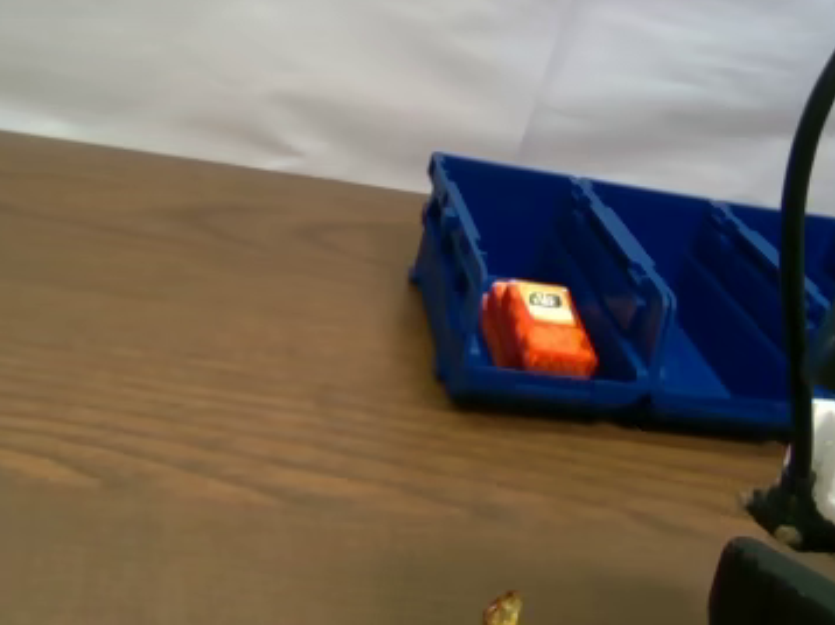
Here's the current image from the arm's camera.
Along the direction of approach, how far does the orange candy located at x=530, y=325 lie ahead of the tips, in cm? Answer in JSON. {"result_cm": 28.2}
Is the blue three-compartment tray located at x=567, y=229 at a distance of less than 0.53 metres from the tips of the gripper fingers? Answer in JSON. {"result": true}
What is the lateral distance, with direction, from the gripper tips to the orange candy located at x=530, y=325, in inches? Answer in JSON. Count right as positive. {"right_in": 3.4}
